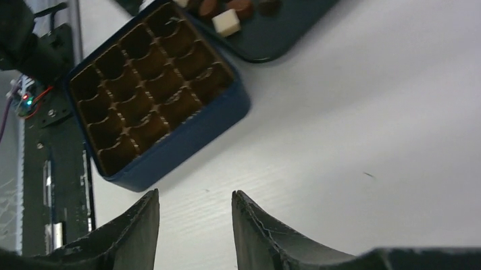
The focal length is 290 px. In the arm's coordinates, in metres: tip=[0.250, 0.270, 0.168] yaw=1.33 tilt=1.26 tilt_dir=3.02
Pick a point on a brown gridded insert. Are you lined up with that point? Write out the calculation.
Brown gridded insert: pixel (160, 74)
Spot straight below the gripper: (253, 232)
Error right in the image ≈ -0.093 m
Error up in the image ≈ 0.185 m
Image right, in the arm's axes = (cos(yaw), sin(yaw)) = (cos(1.33), sin(1.33)) = (0.238, 0.971)
Image up, in the arm's axes = (-sin(yaw), cos(yaw)) = (-0.971, 0.238)
Move = error right × image right + error up × image up = -0.093 × (0.238, 0.971) + 0.185 × (-0.971, 0.238) = (-0.202, -0.046) m
Target = tip + move = (0.250, 0.270) + (-0.202, -0.046) = (0.048, 0.224) m
Distance to move = √((-0.202)² + (-0.046)²) = 0.207 m
Lined up (within 0.02 m)? 0.207 ≥ 0.02, so no
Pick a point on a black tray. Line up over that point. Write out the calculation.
Black tray: pixel (267, 36)
Spot straight below the gripper: (253, 232)
Error right in the image ≈ 0.034 m
Error up in the image ≈ 0.232 m
Image right, in the arm's axes = (cos(yaw), sin(yaw)) = (cos(1.33), sin(1.33)) = (0.238, 0.971)
Image up, in the arm's axes = (-sin(yaw), cos(yaw)) = (-0.971, 0.238)
Move = error right × image right + error up × image up = 0.034 × (0.238, 0.971) + 0.232 × (-0.971, 0.238) = (-0.217, 0.088) m
Target = tip + move = (0.250, 0.270) + (-0.217, 0.088) = (0.033, 0.358) m
Distance to move = √((-0.217)² + 0.088²) = 0.234 m
Lined up already (within 0.02 m)? 0.234 ≥ 0.02, so no
